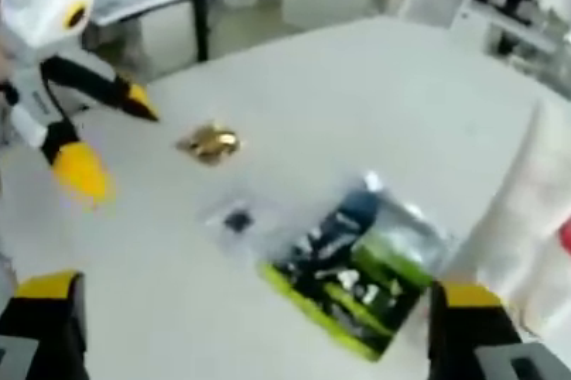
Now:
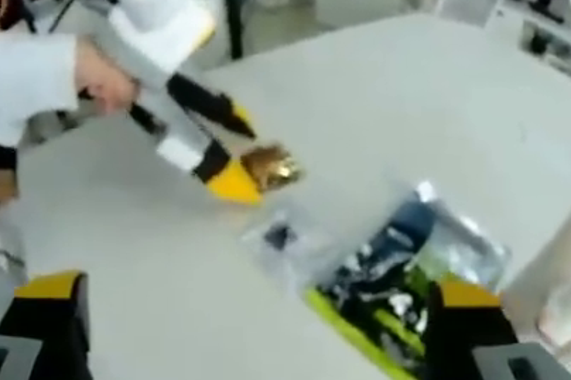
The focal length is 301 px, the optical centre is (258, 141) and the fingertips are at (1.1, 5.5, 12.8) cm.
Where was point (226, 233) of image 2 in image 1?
[189, 218]
